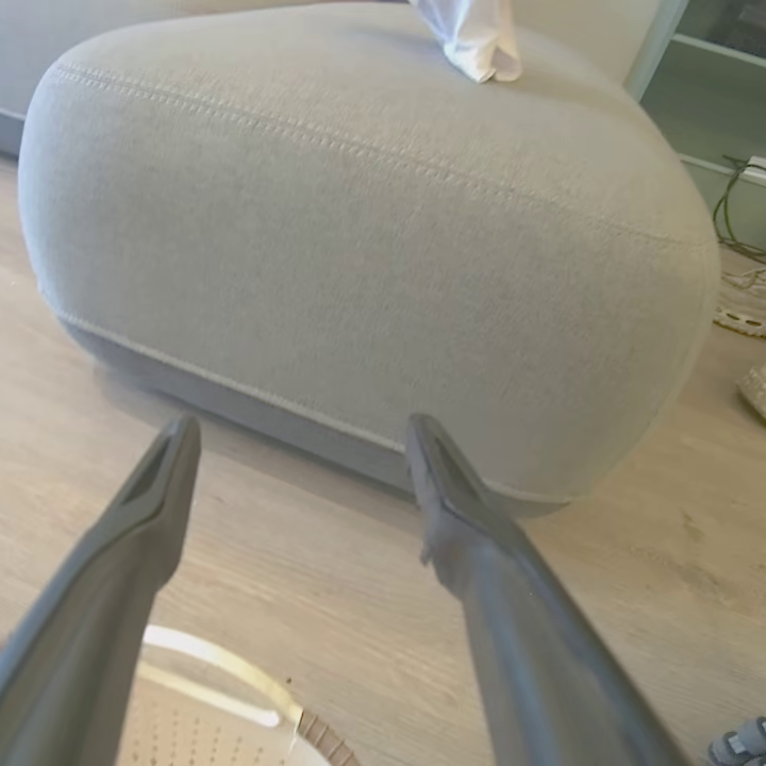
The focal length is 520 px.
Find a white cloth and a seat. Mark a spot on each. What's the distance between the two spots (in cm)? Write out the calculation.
White cloth: at (476, 43), depth ≈ 40.7 cm
Seat: at (363, 244), depth ≈ 37.4 cm
Offset across the image ≈ 19.3 cm
Depth offset = 40.7 - 37.4 = 3.3 cm
Distance = sqrt(offset across the image^2 + depth offset^2) = sqrt(19.3^2 + 3.3^2) = 19.6 cm
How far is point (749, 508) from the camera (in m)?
0.659
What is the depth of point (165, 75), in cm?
39.9
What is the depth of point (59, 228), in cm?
45.0
